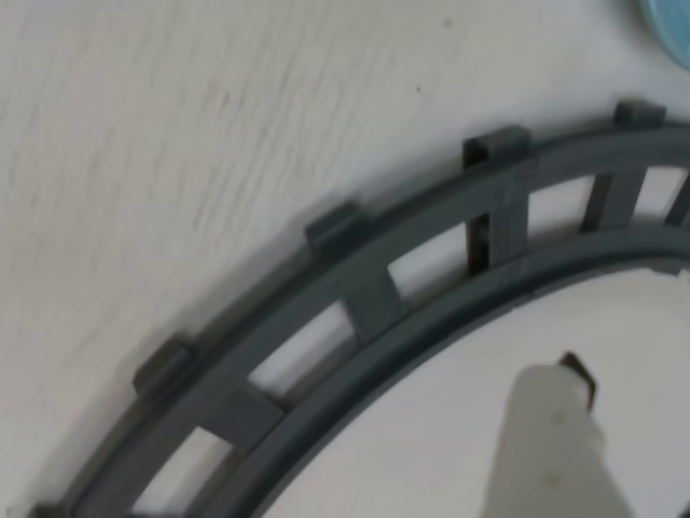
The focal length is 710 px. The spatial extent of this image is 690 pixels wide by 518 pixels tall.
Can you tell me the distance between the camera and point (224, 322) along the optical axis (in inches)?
5.47

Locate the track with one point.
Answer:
(355, 298)

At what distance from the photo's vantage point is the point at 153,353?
13.6 cm
